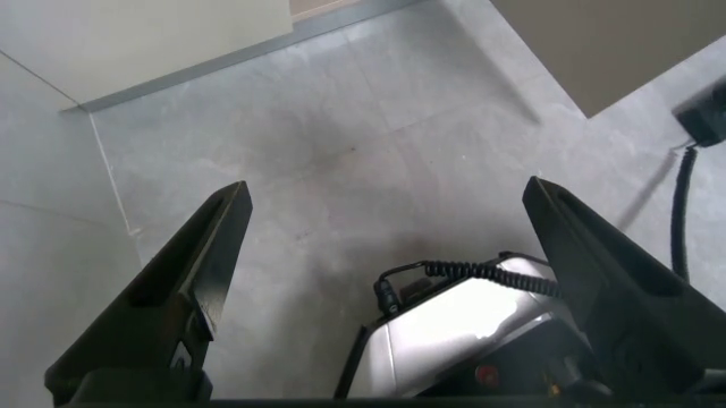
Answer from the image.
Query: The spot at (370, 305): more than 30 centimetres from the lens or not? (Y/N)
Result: Y.
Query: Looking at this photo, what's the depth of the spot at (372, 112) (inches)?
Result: Approximately 30.7 inches.
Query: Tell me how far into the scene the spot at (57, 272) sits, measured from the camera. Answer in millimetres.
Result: Approximately 465 millimetres.
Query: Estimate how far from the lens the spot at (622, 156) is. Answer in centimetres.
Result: Approximately 80.9 centimetres.
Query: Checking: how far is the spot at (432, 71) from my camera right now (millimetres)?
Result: Approximately 809 millimetres.
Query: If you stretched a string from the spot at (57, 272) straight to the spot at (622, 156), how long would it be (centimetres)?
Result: Approximately 103.6 centimetres.
